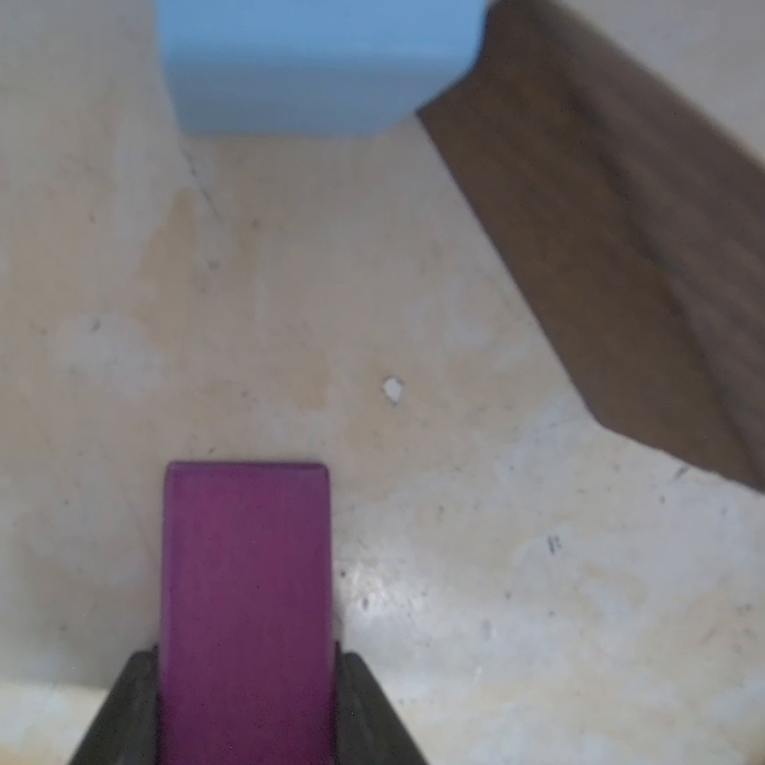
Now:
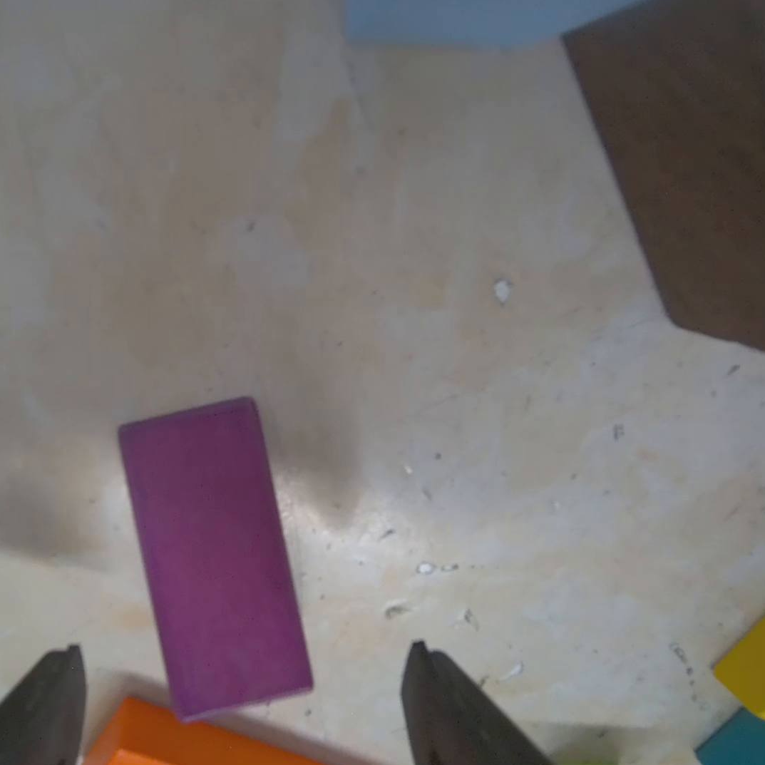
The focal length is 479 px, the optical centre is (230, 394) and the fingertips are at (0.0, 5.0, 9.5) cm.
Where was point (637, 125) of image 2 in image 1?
[508, 211]
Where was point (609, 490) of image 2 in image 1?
[554, 612]
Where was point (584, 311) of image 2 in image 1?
[492, 410]
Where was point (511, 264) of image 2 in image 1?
[400, 361]
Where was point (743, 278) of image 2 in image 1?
[649, 379]
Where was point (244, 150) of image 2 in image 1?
[81, 246]
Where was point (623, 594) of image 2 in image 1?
[591, 733]
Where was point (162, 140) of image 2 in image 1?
out of view
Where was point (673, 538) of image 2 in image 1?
[641, 666]
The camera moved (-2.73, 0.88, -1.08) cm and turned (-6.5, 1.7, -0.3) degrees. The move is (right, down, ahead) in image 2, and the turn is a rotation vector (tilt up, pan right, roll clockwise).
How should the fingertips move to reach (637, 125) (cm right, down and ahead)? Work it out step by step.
In image 1: (508, 211)
Lens distortion: small
Without the rotation = (508, 211) rotated by (6.5, -1.7, 0.3) degrees = (504, 151)
Disparity in x = 504 - 637 = -133 px
Pixels from centre = 504 - 230 = 274 px
Depth = (focal length * move right - pixels from centre * move ahead) / disparity = (479 * (-2.73) - 274 * (-1.08)) / (-133) = (-1307.67 - (-295.92)) / (-133) = -1011.75 / (-133) = 7.6 cm
Right of the camera ~ 6.4 cm
Down from the camera ~ -4.0 cm
From the fingertips = (right, down, depth) - fingertips = (6.4, -4.0, 7.6) - (0.0, 5.0, 9.5) = (6.4, -9.0, -1.9) cm
Would closing now pinch that exact spot? no
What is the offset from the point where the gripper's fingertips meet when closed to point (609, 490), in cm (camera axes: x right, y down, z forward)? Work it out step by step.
In image 1: (554, 612)
Lens distortion: small
Without the rotation = (554, 612) rotated by (6.5, -1.7, 0.3) degrees = (520, 548)
Disparity in x = 520 - 609 = -89 px
Pixels from centre = 520 - 230 = 290 px
Depth = (focal length * move right - pixels from centre * move ahead) / disparity = (479 * (-2.73) - 290 * (-1.08)) / (-89) = (-1307.67 - (-313.2)) / (-89) = -994.47 / (-89) = 11.2 cm
Right of the camera ~ 8.8 cm
Down from the camera ~ 2.1 cm
From the fingertips = (right, down, depth) - fingertips = (8.8, 2.1, 11.2) - (0.0, 5.0, 9.5) = (8.8, -2.9, 1.7) cm
Would closing now pinch that exact spot? no
